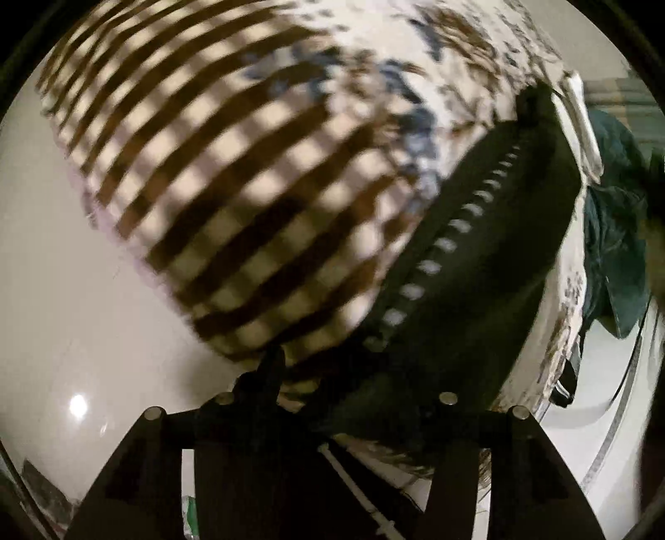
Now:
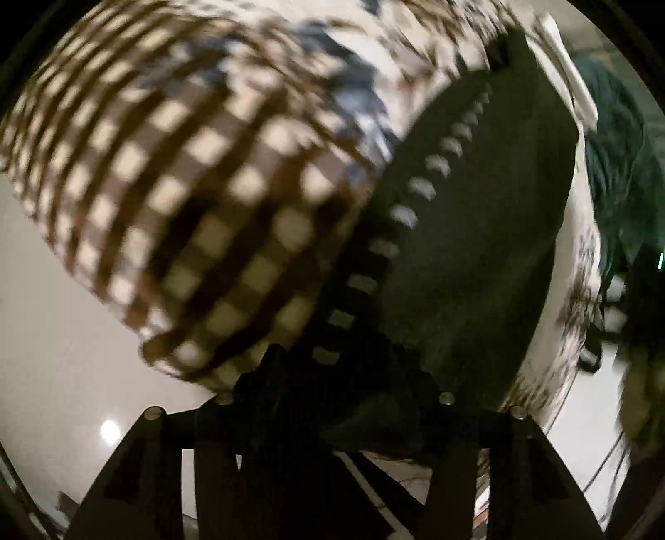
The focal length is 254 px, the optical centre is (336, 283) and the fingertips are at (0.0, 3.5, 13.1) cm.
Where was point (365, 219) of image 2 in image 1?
[414, 241]
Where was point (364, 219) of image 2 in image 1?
[413, 241]
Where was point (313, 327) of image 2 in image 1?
[368, 321]
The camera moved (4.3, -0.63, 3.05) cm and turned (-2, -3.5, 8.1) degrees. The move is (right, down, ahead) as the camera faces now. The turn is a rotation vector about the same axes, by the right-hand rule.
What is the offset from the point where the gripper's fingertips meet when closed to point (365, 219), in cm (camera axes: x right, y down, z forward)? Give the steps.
Same point in image 1: (414, 241)
Lens distortion: small
Without the rotation = (414, 241) rotated by (2, 3.5, -8.1) degrees = (424, 219)
Shift in x = 424 − 365 = 59 px
Pixels from centre = 424 − 336 = 88 px
Depth = (focal length × move right − pixels from centre × move ahead) ÷ shift = (254 × 4.3 − 88 × 3.05) ÷ 59 = (1092.2 − 268.4) ÷ 59 = 823.8 ÷ 59 = 14.0 cm
Right of the camera ≈ 1.7 cm
Down from the camera ≈ -3.6 cm
Offset = (right, down, depth) − fingertips = (1.7, -3.6, 14.0) − (0.0, 3.5, 13.1) = (1.7, -7.1, 0.9) cm
If I closed now, would that point be between the fingertips? no
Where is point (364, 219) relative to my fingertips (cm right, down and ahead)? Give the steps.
Same point in image 1: (413, 241)
Lens distortion: small
Without the rotation = (413, 241) rotated by (2, 3.5, -8.1) degrees = (423, 219)
Shift in x = 423 − 364 = 59 px
Pixels from centre = 423 − 336 = 87 px
Depth = (focal length × move right − pixels from centre × move ahead) ÷ shift = (254 × 4.3 − 87 × 3.05) ÷ 59 = (1092.2 − 265.35) ÷ 59 = 826.85 ÷ 59 = 14.0 cm
Right of the camera ≈ 1.6 cm
Down from the camera ≈ -3.7 cm
Offset = (right, down, depth) − fingertips = (1.6, -3.7, 14.0) − (0.0, 3.5, 13.1) = (1.6, -7.2, 0.9) cm
If I closed now, would that point be between the fingertips? no
